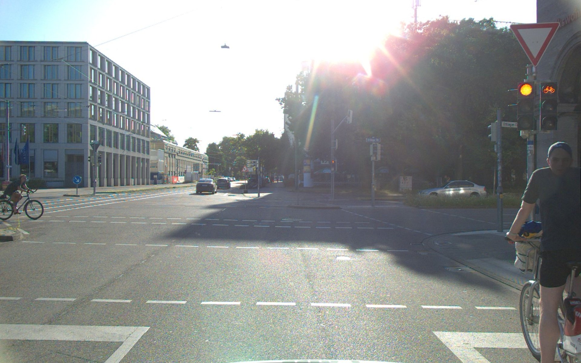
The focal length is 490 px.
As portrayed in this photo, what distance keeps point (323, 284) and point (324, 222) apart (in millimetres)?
10448

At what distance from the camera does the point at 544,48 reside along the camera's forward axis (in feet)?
28.2

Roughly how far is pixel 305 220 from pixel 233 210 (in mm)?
5384

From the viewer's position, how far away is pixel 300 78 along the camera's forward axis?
51378 millimetres

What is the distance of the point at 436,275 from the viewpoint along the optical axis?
8.40 metres

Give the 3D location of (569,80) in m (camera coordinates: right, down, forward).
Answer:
(7.61, -2.60, 13.57)

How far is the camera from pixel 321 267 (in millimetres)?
8845

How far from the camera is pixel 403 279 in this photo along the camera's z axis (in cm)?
798

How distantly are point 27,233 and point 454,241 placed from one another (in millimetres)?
11162

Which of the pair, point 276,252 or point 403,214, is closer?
point 276,252

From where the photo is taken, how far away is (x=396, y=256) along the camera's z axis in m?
10.4

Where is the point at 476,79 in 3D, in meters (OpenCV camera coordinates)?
(16.42, -8.57, 44.27)

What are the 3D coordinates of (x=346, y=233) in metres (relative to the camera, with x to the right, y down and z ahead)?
(1.54, 1.56, 14.59)

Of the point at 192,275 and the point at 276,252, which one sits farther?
the point at 276,252

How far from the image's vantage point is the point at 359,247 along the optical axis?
1157cm

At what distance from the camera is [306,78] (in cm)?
5122

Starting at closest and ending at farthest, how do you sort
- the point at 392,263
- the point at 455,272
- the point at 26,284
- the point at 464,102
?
1. the point at 26,284
2. the point at 455,272
3. the point at 392,263
4. the point at 464,102

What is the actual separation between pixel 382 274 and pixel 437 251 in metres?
3.26

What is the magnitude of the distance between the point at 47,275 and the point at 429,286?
5997mm

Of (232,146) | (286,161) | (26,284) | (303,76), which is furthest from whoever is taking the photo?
(232,146)

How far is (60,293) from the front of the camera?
656cm

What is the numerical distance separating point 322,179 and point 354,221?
59225mm

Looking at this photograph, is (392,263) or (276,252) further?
(276,252)
